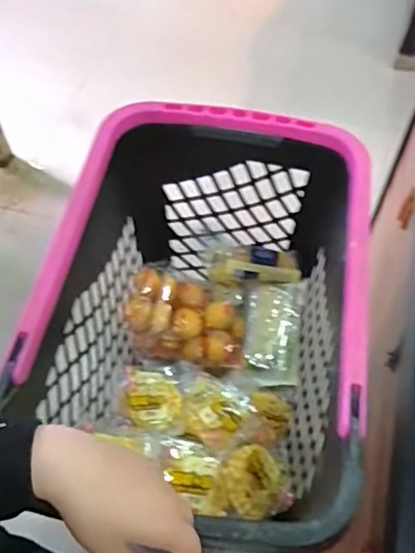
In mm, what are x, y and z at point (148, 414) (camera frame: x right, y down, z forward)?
(-85, 201, 809)

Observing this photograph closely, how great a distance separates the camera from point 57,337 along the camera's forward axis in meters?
0.668

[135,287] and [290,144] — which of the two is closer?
[290,144]

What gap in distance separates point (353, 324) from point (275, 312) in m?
0.301

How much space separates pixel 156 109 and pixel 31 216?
1.111 metres

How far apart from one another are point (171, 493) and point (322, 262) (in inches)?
23.28

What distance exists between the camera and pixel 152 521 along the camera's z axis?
358 mm

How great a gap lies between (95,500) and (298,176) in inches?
24.92

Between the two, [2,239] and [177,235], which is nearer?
[177,235]

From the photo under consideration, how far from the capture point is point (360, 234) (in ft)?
2.234

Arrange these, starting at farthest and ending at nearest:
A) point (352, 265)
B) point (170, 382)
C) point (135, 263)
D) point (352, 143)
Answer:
point (135, 263) → point (170, 382) → point (352, 143) → point (352, 265)

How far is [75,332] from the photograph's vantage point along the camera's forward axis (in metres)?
0.717

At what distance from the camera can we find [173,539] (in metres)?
0.369

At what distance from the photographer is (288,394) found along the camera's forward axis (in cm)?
83.9

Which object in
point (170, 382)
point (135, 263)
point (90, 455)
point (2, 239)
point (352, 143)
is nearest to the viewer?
point (90, 455)

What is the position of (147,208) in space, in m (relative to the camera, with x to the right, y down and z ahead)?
(-0.102, -0.117, 0.965)

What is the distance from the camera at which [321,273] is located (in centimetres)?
88.7

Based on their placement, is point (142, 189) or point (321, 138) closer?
point (321, 138)

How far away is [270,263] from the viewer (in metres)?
0.936

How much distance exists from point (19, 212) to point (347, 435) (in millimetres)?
1494

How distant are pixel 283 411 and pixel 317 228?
318mm

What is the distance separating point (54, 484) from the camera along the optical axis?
0.340m

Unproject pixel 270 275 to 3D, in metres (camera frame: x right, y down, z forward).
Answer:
(0.107, -0.001, 0.943)
